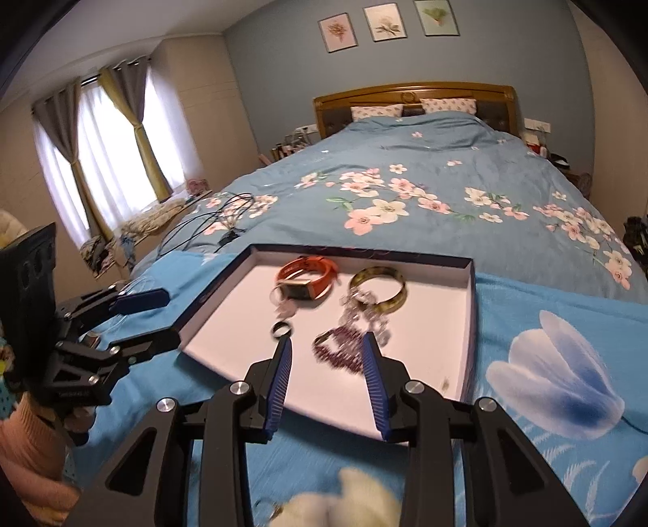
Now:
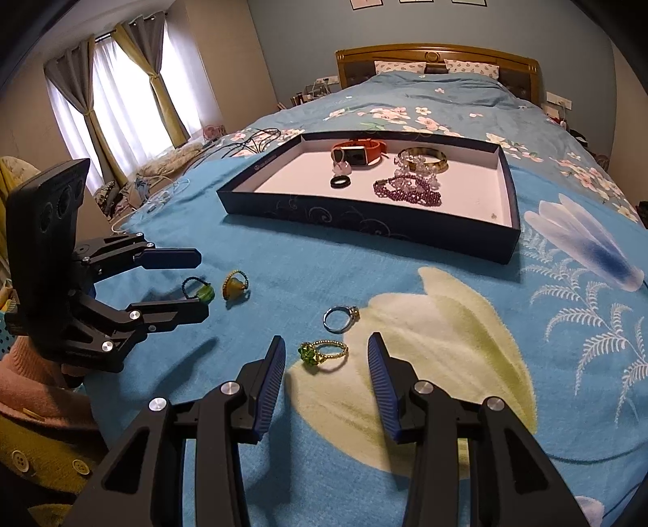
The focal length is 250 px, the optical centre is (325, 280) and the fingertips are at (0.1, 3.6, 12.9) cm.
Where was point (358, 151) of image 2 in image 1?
[302, 287]
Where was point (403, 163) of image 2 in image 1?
[352, 304]
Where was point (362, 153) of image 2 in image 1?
[307, 289]
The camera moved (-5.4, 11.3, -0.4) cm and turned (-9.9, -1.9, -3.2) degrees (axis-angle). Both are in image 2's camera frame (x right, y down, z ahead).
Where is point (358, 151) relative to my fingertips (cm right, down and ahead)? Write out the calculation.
Same point in image 1: (302, 287)
Lens distortion: too large to triangulate
Depth ~ 26.7 cm
Right of the camera ~ 3.9 cm
Down from the camera ~ -15.4 cm
From the fingertips = (right, down, depth) - fingertips = (3.9, -15.4, 26.7) - (0.1, 3.6, 12.9) = (3.8, -19.0, 13.8) cm
Between the fingers? no
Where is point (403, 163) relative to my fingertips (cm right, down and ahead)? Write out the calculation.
Same point in image 1: (352, 304)
Lens distortion: too large to triangulate
Depth ~ 25.5 cm
Right of the camera ~ 9.0 cm
Down from the camera ~ -13.5 cm
From the fingertips = (right, down, depth) - fingertips = (9.0, -13.5, 25.5) - (0.1, 3.6, 12.9) = (8.9, -17.1, 12.6) cm
Between the fingers? no
